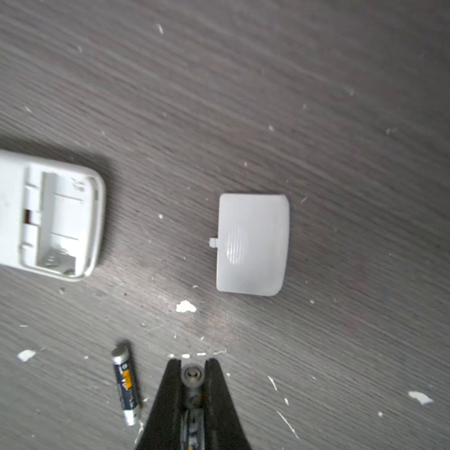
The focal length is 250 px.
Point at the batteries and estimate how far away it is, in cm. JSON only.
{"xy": [126, 385], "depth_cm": 14.4}
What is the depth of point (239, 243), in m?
0.128
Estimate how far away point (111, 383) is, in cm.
15.5
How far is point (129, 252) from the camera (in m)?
0.140
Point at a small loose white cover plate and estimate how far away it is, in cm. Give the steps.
Pixel: (252, 243)
Endpoints: (245, 294), (253, 194)
Size in the image = √((253 − 245)² + (294 − 194)²) = 100 px
Real size ≈ 4.9 cm
Distance = focal length × real size ÷ size in the image = 250 × 4.9 ÷ 100 = 12.2 cm
